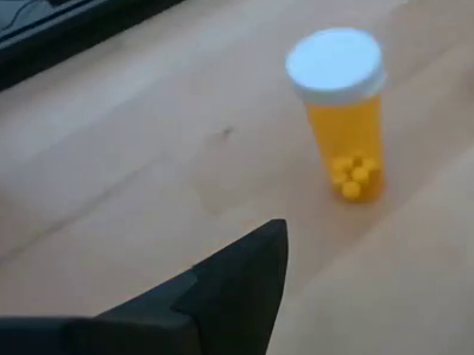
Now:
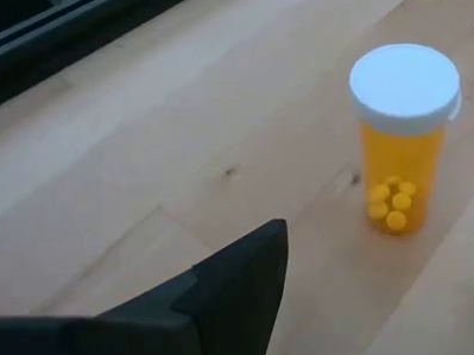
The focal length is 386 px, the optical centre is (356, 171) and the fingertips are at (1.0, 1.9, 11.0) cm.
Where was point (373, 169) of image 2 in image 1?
[321, 138]
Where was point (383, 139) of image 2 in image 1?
[319, 111]
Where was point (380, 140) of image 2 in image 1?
[318, 112]
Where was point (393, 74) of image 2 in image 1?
[324, 54]
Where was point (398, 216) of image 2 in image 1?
[354, 186]
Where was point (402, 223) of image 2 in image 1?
[356, 193]
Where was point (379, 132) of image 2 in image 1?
[314, 104]
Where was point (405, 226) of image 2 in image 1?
[359, 195]
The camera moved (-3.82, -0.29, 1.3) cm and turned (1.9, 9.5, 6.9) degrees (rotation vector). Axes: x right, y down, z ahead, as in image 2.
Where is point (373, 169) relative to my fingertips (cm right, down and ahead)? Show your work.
Match in image 1: (321, 138)
Lens distortion: small
With the camera's turn undone = (321, 138) rotated by (-1.9, -9.5, -6.9) degrees = (252, 159)
Shift in x = 252 - 373 = -121 px
Pixels from centre = 252 - 356 = -104 px
Depth = (focal length * move right - pixels from centre * move ahead) / shift = (386 * (-3.82) - (-104) * 1.3) / (-121) = (-1474.52 - (-135.2)) / (-121) = -1339.32 / (-121) = 11.1 cm
Right of the camera = (x - centre x) * depth / focal length = (373 - 356) * 11.1 / 386 = 0.5 cm
Down from the camera = (y - centre y) * depth / focal length = (169 - 171) * 11.1 / 386 = -0.1 cm
Offset = (right, down, depth) - fingertips = (0.5, -0.1, 11.1) - (1.0, 1.9, 11.0) = (-0.5, -2.0, 0.1) cm
Would closing now pinch that exact spot? maybe
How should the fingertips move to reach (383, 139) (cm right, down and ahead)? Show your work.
Match in image 1: (319, 111)
Lens distortion: small
With the camera's turn undone = (319, 111) rotated by (-1.9, -9.5, -6.9) degrees = (247, 131)
Shift in x = 247 - 383 = -136 px
Pixels from centre = 247 - 356 = -109 px
Depth = (focal length * move right - pixels from centre * move ahead) / shift = (386 * (-3.82) - (-109) * 1.3) / (-136) = (-1474.52 - (-141.7)) / (-136) = -1332.82 / (-136) = 9.8 cm
Right of the camera = (x - centre x) * depth / focal length = (383 - 356) * 9.8 / 386 = 0.7 cm
Down from the camera = (y - centre y) * depth / focal length = (139 - 171) * 9.8 / 386 = -0.8 cm
Offset = (right, down, depth) - fingertips = (0.7, -0.8, 9.8) - (1.0, 1.9, 11.0) = (-0.3, -2.7, -1.2) cm
Would closing now pinch that exact spot? no
